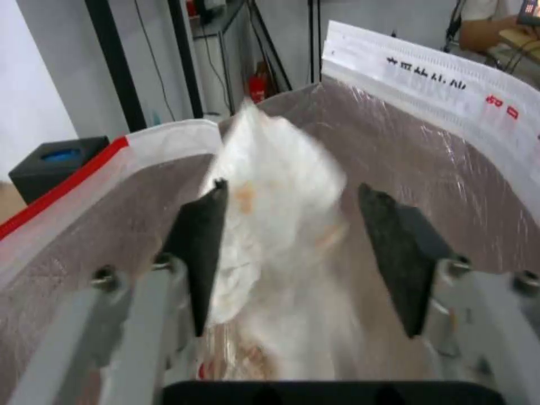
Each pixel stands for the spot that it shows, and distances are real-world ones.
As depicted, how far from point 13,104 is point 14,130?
7.0cm

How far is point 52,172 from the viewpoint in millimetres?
678

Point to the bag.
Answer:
(427, 169)

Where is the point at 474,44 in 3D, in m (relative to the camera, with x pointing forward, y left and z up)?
(1.370, -1.024, 0.607)

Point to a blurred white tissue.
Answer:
(275, 185)

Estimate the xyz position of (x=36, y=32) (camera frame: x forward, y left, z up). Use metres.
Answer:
(0.655, 0.565, 0.313)

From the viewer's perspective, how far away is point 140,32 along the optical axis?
1.015 m

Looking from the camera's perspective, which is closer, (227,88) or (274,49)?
(227,88)

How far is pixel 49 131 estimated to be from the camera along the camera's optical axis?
774mm

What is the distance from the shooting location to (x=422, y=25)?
2.529m

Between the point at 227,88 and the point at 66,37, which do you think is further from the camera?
the point at 227,88

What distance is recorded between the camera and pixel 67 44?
729mm

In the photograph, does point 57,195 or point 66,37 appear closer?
point 57,195

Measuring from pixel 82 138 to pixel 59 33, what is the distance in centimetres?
20.7

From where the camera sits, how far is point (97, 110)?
0.832m

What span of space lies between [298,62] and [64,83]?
2.328m

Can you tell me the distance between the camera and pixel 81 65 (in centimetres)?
77.0

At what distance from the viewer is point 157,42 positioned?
111.6 centimetres

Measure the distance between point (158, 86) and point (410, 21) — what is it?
242.3cm
